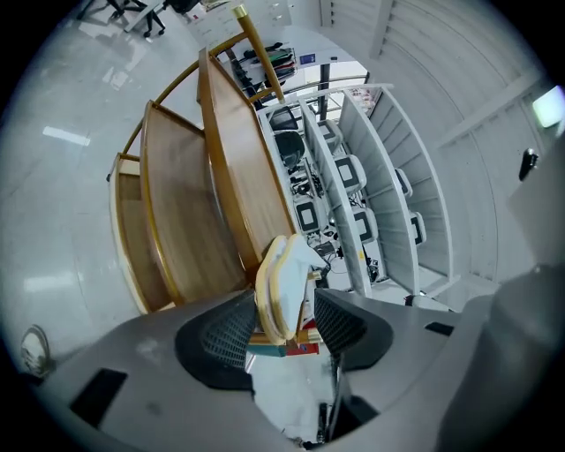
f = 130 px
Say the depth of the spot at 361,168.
Roughly 94.2 cm from the viewpoint.
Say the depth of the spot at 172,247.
Roughly 25.2 cm from the viewpoint.
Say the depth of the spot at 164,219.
Roughly 24.9 cm from the viewpoint.
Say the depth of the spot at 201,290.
Roughly 29.2 cm from the viewpoint.
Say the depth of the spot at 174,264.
Roughly 24.3 cm from the viewpoint.
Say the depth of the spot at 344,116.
Roughly 112.6 cm from the viewpoint.
